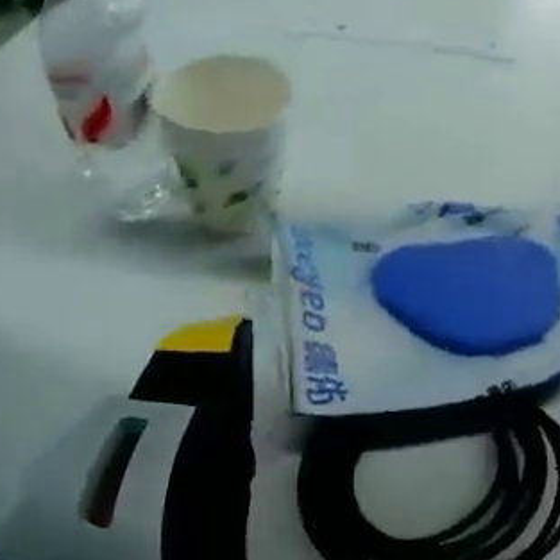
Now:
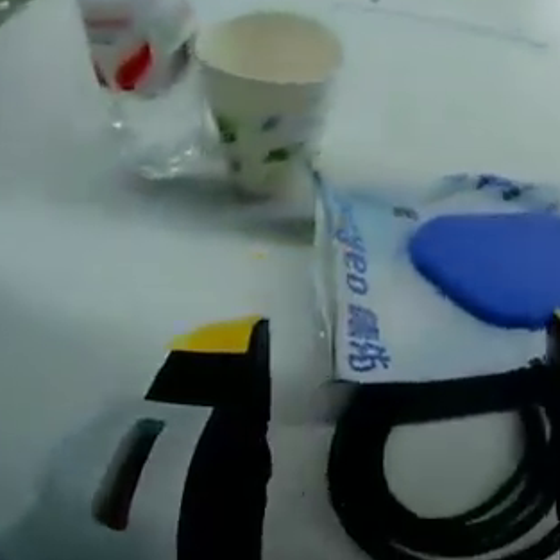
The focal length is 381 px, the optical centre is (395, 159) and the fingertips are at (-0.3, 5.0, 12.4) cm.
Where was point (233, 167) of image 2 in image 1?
[198, 210]
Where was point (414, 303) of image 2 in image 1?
[374, 336]
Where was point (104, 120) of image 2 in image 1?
[75, 169]
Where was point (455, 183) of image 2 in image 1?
[417, 213]
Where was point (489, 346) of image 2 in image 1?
[450, 375]
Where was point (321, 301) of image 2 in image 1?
[279, 338]
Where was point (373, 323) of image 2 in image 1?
[331, 357]
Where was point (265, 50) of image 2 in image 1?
[218, 99]
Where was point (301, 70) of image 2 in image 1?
[251, 116]
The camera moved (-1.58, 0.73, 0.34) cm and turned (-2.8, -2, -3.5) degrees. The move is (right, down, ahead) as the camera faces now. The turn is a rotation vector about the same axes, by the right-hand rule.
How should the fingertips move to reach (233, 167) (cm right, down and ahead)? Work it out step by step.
In image 1: (198, 210)
Lens distortion: too large to triangulate
Depth: about 18.7 cm
Right of the camera: about -8.5 cm
Down from the camera: about 0.4 cm
Offset = (right, down, depth) - fingertips = (-8.5, 0.4, 18.7) - (-0.3, 5.0, 12.4) = (-8.2, -4.6, 6.3) cm
Would closing now pinch that exact spot? no
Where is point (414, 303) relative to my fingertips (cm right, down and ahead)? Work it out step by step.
In image 1: (374, 336)
Lens distortion: too large to triangulate
Depth: about 15.0 cm
Right of the camera: about 0.8 cm
Down from the camera: about 6.0 cm
Offset = (right, down, depth) - fingertips = (0.8, 6.0, 15.0) - (-0.3, 5.0, 12.4) = (1.1, 1.0, 2.6) cm
Would closing now pinch that exact spot? no
